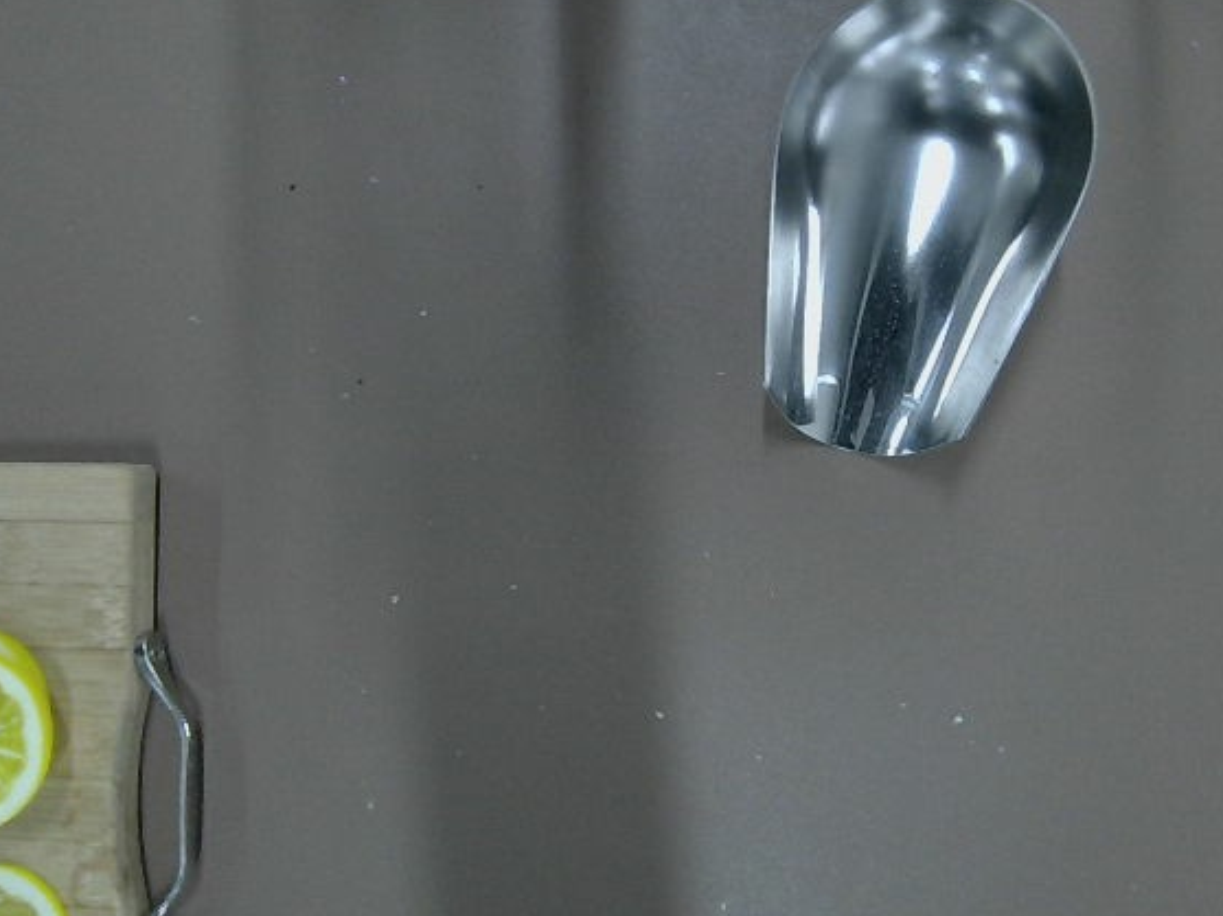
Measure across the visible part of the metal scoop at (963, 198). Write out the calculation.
Physical span ≈ 9.3 cm
Opposite edges: (776, 164), (1072, 218)
Apparent span = sqrt((1072 - 776)^2 + (218 - 164)^2) = 301 px
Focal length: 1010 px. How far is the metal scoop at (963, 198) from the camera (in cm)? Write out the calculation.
Depth = focal length * physical span / apparent span = 1010 * 9.3 / 301 = 31.2 cm
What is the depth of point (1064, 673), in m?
0.345
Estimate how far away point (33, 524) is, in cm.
35.5
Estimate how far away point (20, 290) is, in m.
0.375
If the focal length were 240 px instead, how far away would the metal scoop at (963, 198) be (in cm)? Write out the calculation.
Depth = focal length * physical span / apparent span = 240 * 9.3 / 301 = 7.4 cm
